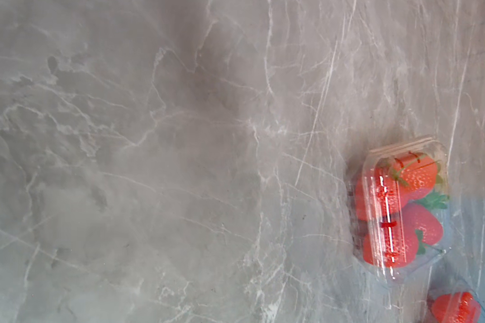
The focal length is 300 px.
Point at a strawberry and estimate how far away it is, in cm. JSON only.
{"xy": [394, 251], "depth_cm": 23.5}
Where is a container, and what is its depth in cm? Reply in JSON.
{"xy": [397, 187], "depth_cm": 23.3}
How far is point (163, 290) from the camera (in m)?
0.179
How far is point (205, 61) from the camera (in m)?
0.188
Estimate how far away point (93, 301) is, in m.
0.159
